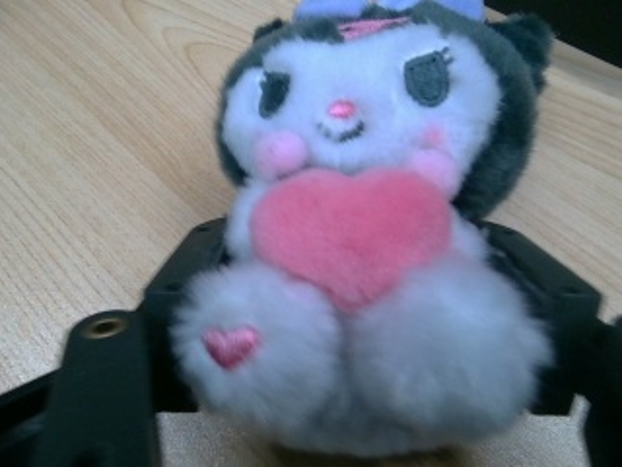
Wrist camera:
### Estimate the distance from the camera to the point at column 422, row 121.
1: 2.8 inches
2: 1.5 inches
1

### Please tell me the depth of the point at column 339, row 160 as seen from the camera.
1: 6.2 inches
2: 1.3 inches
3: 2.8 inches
3

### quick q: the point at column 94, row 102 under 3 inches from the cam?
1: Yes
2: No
2

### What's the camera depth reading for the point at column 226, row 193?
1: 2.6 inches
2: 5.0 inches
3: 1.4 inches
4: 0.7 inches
2

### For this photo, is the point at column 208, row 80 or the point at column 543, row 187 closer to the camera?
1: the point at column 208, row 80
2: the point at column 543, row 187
2

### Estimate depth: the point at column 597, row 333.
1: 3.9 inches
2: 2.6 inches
2

